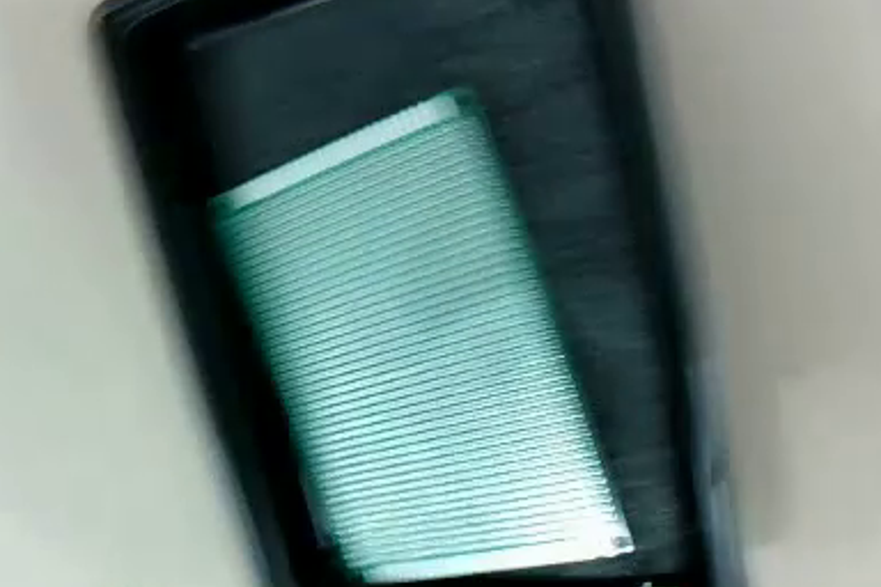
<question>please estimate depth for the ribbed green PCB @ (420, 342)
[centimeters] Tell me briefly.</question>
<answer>The depth is 21.1 cm.</answer>
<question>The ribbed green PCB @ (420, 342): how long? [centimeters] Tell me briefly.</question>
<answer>Estimated 12.1 cm.</answer>
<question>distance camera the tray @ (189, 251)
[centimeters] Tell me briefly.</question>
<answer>It's about 21.9 cm away.</answer>
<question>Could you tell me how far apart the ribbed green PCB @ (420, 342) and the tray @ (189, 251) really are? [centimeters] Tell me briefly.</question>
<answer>Estimated: 6.8 cm.</answer>
